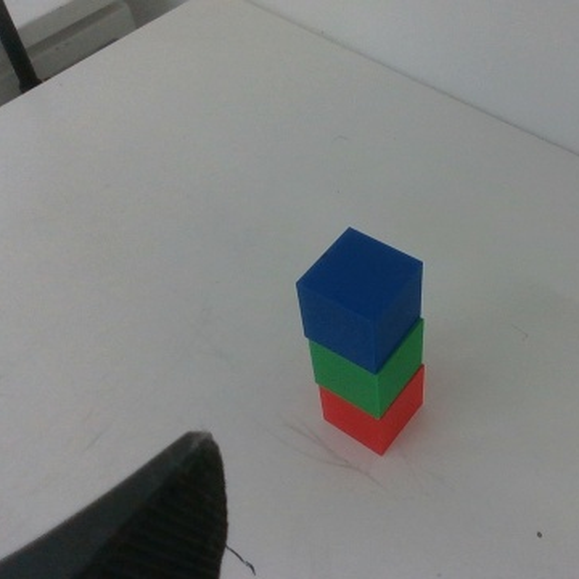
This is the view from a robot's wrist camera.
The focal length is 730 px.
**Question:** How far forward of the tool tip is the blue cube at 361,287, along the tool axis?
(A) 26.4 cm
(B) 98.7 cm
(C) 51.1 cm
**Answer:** (A)

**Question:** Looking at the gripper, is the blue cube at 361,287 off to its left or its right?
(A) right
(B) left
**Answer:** (B)

